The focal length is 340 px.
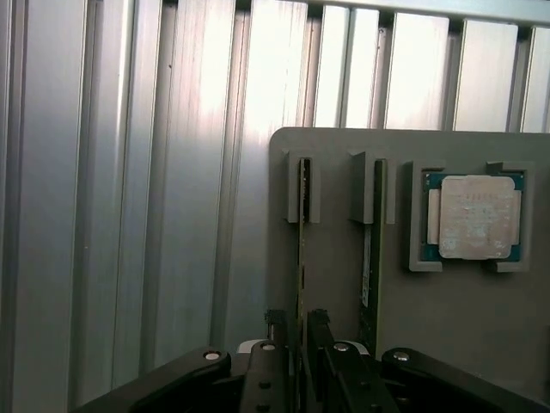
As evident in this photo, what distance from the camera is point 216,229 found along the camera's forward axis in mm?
191

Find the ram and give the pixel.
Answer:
(302,232)

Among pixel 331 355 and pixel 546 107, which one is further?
pixel 546 107

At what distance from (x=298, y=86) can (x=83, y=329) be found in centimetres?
18.4

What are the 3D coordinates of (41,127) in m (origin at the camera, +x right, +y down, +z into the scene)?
(-0.129, -0.046, 0.185)

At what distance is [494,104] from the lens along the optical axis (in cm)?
19.1

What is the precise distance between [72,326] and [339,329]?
0.152 meters

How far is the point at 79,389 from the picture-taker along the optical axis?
0.194 m

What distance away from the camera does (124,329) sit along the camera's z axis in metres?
0.192

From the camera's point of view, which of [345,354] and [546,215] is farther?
[546,215]

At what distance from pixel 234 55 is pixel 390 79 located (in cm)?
8.9

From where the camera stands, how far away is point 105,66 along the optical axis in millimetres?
185

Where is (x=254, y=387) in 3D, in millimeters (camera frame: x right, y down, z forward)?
(-5, 42, 80)

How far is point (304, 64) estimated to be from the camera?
0.189 m

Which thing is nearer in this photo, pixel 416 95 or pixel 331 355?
pixel 331 355

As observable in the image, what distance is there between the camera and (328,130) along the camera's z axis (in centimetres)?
18.4

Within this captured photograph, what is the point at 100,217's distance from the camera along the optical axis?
189 millimetres
